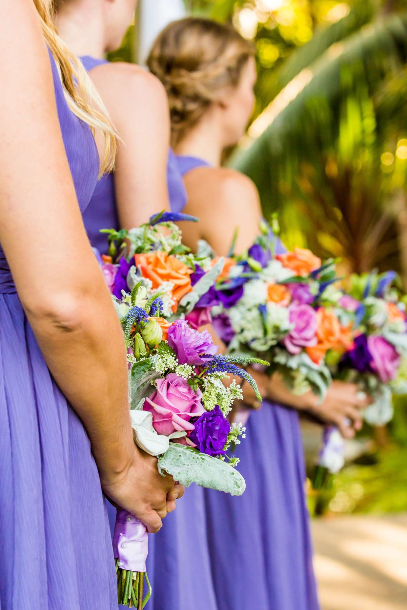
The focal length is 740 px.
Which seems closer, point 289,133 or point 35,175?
point 35,175

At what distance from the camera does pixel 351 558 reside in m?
4.67

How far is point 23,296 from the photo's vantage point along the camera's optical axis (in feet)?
3.37

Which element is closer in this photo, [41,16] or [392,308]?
[41,16]

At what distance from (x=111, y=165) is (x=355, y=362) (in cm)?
132

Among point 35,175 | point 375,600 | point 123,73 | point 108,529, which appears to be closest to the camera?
point 35,175

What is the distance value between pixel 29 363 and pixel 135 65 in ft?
2.96

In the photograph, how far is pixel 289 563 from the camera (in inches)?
86.7

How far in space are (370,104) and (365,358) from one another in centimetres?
466

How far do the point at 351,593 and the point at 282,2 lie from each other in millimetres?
9306

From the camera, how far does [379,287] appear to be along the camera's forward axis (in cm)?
242

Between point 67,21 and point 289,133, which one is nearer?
point 67,21

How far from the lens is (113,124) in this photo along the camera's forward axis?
1696mm

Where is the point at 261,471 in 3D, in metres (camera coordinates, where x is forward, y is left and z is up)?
(2.19, -0.17, -0.50)

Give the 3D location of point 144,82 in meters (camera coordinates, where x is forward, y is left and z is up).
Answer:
(1.73, 0.14, 0.52)

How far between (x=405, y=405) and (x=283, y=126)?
9.55ft

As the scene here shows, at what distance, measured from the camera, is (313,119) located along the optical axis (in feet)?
21.3

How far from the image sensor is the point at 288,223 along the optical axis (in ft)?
26.0

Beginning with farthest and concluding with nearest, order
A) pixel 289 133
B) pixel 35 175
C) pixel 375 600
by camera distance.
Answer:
pixel 289 133
pixel 375 600
pixel 35 175

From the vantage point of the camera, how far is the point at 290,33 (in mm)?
11332

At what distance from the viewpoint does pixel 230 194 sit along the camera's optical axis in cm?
214

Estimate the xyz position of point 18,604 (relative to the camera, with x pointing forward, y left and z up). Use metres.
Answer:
(1.01, 0.25, -0.41)

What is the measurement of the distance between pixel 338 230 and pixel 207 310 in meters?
6.95
